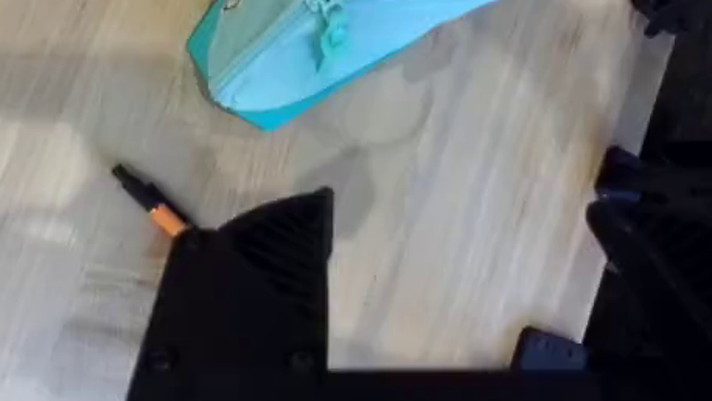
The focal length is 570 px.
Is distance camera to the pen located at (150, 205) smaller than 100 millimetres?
No

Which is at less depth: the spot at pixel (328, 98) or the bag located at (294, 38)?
The bag located at (294, 38)

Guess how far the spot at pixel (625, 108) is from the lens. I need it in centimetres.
52.1 centimetres

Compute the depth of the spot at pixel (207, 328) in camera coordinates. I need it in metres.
0.113 metres

